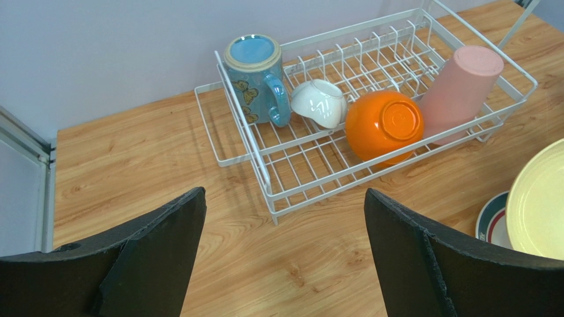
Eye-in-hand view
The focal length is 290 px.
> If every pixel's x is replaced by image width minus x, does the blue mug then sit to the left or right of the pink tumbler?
right
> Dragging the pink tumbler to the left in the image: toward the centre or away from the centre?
toward the centre
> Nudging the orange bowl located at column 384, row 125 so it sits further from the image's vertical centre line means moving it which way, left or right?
right
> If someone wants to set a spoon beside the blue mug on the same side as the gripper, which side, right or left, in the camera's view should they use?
right
